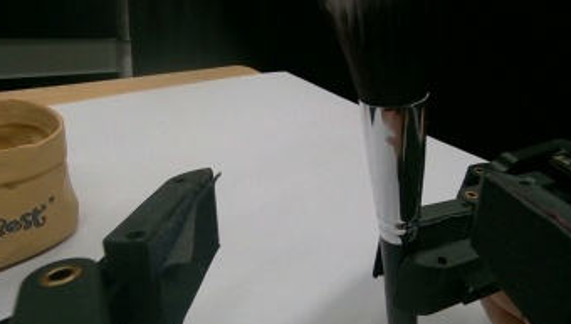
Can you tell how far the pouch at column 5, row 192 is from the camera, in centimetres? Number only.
19.9
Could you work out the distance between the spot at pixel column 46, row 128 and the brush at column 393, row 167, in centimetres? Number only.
23.1
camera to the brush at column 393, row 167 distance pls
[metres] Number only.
0.089
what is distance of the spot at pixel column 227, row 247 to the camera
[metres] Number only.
0.264
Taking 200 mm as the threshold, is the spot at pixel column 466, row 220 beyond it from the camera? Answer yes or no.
No
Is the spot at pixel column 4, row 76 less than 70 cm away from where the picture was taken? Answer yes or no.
No
